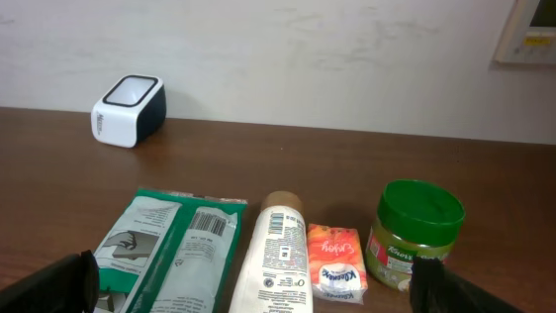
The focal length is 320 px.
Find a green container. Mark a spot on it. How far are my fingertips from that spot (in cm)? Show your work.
Where the fingertips would meet: at (245, 275), depth ≈ 9.5 cm
Green container: at (417, 223), depth ≈ 25.7 cm
Forward = object depth − fingertip depth = 25.7 − 9.5 = 16.2 cm
Right of the fingertips ≈ 13.8 cm
Down from the fingertips ≈ 1.8 cm
Total distance = √(forward² + right² + down²) = √(16.2² + 13.8² + 1.8²) = 21.4 cm
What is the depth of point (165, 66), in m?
0.609
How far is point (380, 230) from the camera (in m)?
0.286
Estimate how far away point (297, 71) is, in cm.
58.2
